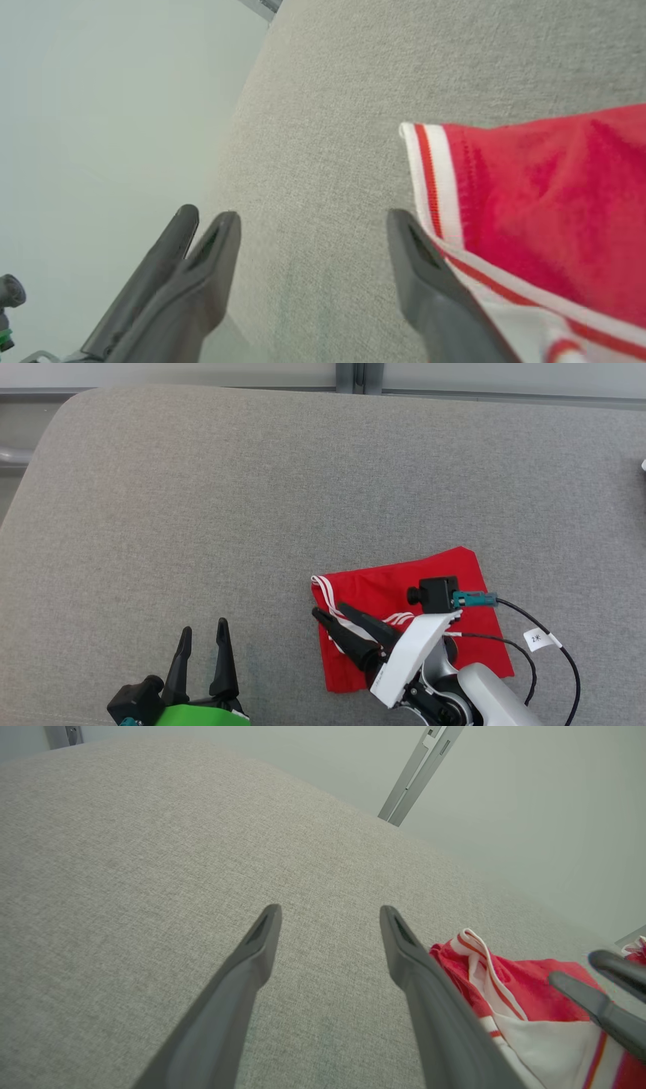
real distance the spot at x=377, y=188 to the spot at x=607, y=105:
10.9 centimetres
dist the spot at x=370, y=296 to the spot at x=322, y=40:
25.1 centimetres
the spot at x=426, y=63 distance from lens:
22.5 centimetres
the spot at x=370, y=296 range from camera:
19.1 centimetres
